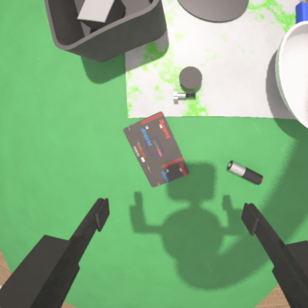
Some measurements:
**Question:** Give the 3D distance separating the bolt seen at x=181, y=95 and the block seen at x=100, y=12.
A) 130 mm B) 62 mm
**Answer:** A)

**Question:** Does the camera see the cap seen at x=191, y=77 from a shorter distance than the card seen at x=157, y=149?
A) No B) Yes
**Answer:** B)

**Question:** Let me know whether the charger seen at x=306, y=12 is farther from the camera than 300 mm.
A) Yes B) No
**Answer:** B)

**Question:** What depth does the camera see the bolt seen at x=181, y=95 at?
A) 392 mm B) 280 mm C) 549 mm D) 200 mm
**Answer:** D)

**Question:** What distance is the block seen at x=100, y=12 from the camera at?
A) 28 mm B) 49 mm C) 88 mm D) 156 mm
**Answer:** D)

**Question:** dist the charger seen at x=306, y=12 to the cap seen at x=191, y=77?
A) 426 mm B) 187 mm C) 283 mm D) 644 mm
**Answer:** B)

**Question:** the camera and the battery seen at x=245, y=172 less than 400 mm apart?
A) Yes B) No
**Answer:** A)

